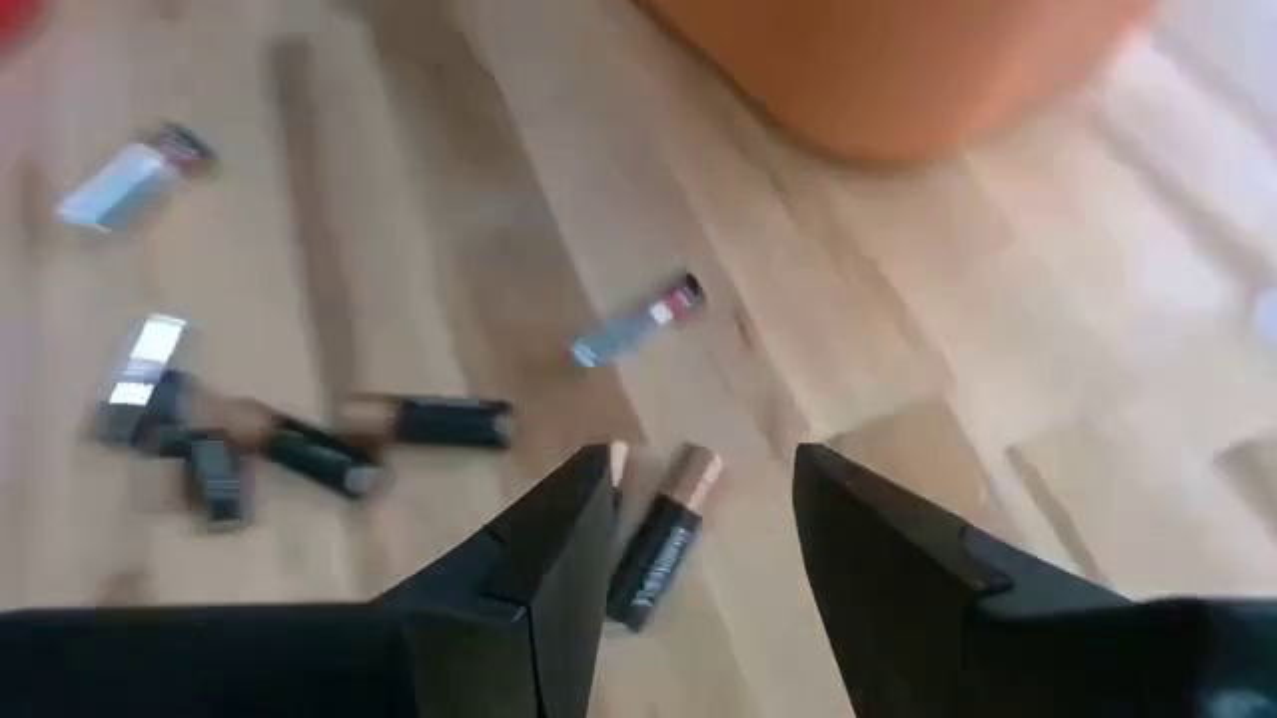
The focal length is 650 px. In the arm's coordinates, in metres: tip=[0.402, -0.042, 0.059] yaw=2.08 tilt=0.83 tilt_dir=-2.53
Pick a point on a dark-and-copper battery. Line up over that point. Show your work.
Dark-and-copper battery: at (384, 419)
Going straight down, the gripper lands at: (719, 543)
Offset right in the image ≈ -0.093 m
Offset up in the image ≈ 0.034 m
Image right, in the arm's axes = (cos(yaw), sin(yaw)) = (cos(2.08), sin(2.08)) = (-0.487, 0.873)
Image up, in the arm's axes = (-sin(yaw), cos(yaw)) = (-0.873, -0.487)
Move = offset right × image right + offset up × image up = -0.093 × (-0.487, 0.873) + 0.034 × (-0.873, -0.487) = (0.016, -0.098) m
New position = tip + move = (0.402, -0.042) + (0.016, -0.098) = (0.418, -0.140) m
Length of the move = √(0.016² + (-0.098)²) = 0.099 m
Lined up before moving (within 0.02 m)? 0.099 ≥ 0.02, so no
